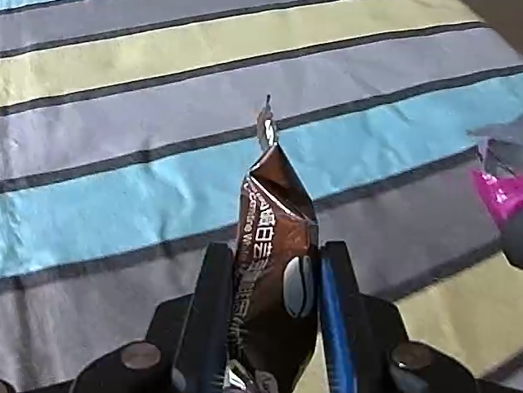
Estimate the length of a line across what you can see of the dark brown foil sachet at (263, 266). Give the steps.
True span: about 1.9 cm
Opposite edges: (233, 264), (316, 271)
Span in the image = sqrt((316 - 233)^2 + (271 - 264)^2) = 83 px
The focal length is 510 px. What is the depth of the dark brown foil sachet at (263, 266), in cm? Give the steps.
Depth = focal length * true span / span in the image = 510 * 1.9 / 83 = 11.7 cm
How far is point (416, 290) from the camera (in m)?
0.195
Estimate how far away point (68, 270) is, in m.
0.185
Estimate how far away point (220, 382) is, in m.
0.080
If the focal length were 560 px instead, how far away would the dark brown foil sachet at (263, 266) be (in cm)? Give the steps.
Depth = focal length * true span / span in the image = 560 * 1.9 / 83 = 12.8 cm
